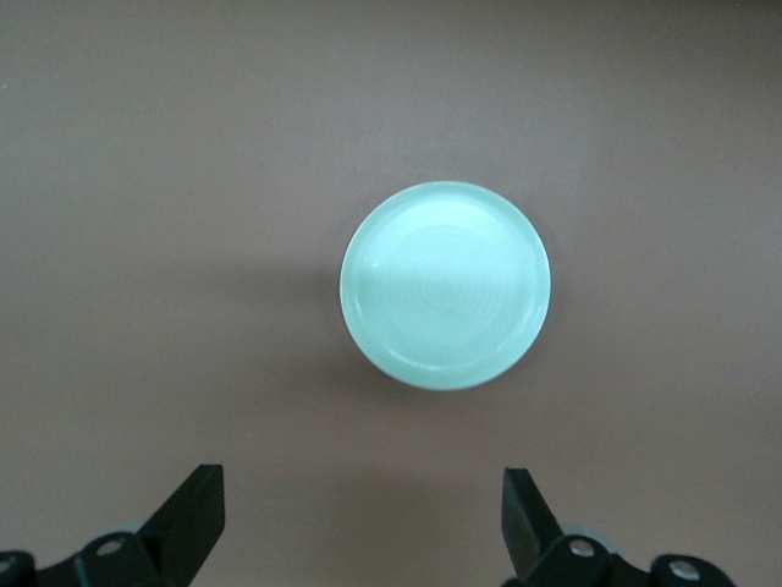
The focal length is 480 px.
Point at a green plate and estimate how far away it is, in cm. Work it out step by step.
Pixel: (446, 278)
Edge pixels: (371, 360), (519, 211)
Span in pixels = sqrt((519 - 371)**2 + (360 - 211)**2) = 210 px
True span ~ 18.9 cm
Distance = focal length * true span / span in pixels = 480 * 18.9 / 210 = 43.2 cm
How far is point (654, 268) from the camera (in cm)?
42.4
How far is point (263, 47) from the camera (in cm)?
39.3
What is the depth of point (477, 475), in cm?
46.3
